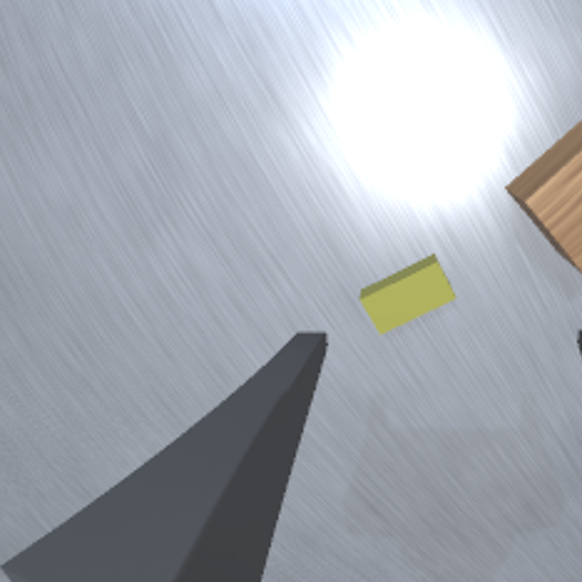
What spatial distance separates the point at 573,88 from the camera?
0.589 ft

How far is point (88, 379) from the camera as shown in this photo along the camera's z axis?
275 millimetres

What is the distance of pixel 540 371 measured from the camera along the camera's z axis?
0.757ft

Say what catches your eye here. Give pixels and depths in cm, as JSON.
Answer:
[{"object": "block", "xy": [406, 294], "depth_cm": 21.3}]

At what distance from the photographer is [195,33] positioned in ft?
0.656

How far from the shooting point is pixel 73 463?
304 mm

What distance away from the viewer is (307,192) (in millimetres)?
217

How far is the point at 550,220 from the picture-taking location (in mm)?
172

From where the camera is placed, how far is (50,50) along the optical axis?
0.214m
